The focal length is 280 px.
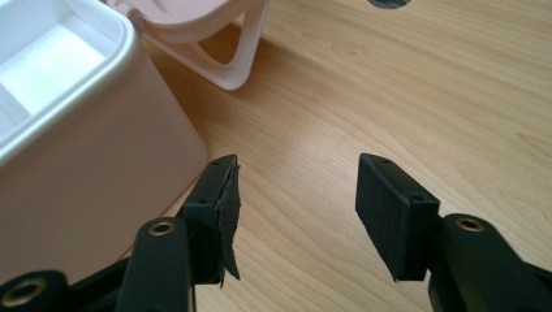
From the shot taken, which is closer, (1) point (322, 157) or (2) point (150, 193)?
(2) point (150, 193)

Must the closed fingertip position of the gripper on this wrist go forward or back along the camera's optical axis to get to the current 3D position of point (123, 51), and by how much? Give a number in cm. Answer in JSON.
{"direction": "forward", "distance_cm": 2.1}

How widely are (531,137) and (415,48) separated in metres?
0.125

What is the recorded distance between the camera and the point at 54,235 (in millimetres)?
160

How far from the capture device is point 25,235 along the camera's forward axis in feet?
0.480

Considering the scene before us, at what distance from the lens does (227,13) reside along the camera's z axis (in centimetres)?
17.5

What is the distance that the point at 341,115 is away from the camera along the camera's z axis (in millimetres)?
255

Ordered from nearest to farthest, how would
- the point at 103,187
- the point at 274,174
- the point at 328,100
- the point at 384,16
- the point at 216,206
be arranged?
the point at 216,206
the point at 103,187
the point at 274,174
the point at 328,100
the point at 384,16

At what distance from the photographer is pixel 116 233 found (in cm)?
20.1

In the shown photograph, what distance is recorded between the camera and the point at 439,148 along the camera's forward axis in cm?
22.9

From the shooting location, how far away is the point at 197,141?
220 millimetres

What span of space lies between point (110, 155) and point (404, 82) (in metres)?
0.247

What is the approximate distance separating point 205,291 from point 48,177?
125 mm

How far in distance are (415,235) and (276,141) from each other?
0.614 ft

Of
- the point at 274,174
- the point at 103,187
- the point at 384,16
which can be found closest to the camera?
the point at 103,187

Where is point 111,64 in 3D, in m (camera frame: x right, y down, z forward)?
(-0.076, -0.042, 0.130)

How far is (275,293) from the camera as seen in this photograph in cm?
19.8

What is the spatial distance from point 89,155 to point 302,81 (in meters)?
0.195

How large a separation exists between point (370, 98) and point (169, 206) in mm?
201

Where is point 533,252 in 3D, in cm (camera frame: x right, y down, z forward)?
(17.2, 6.5, 18.8)

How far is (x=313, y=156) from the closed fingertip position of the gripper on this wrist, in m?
0.131

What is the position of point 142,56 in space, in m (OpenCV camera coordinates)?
(-0.068, -0.051, 0.145)

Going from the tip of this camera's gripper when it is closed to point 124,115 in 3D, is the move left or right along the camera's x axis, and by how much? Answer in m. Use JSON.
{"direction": "left", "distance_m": 0.090}

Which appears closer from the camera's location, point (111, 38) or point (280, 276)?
point (111, 38)

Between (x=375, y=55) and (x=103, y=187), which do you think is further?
(x=375, y=55)

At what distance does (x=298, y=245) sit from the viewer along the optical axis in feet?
0.689

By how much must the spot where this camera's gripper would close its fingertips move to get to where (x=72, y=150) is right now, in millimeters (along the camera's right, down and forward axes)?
(-109, -9, 26)
